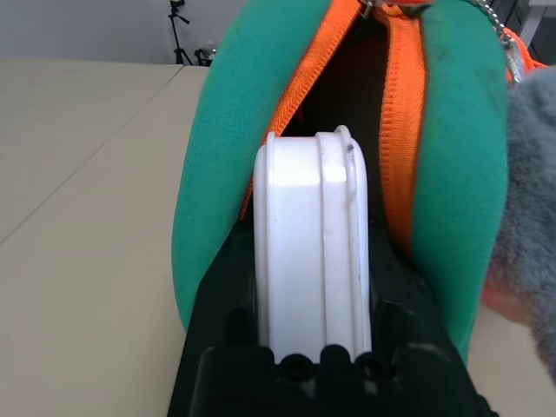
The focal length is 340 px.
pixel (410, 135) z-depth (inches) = 4
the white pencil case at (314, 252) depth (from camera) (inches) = 3
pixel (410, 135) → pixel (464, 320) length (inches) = 2
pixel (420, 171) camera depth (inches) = 3
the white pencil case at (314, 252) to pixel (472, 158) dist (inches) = 2
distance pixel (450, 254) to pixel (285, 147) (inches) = 2
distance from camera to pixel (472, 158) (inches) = 3
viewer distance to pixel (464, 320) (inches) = 4
